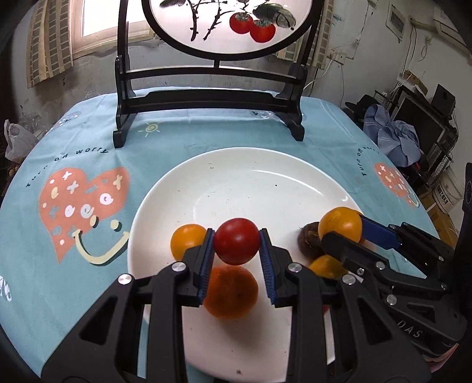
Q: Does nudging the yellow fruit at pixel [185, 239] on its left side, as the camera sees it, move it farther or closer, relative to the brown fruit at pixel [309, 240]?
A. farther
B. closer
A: B. closer
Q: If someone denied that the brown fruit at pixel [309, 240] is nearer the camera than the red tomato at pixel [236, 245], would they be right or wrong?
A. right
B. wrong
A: A. right
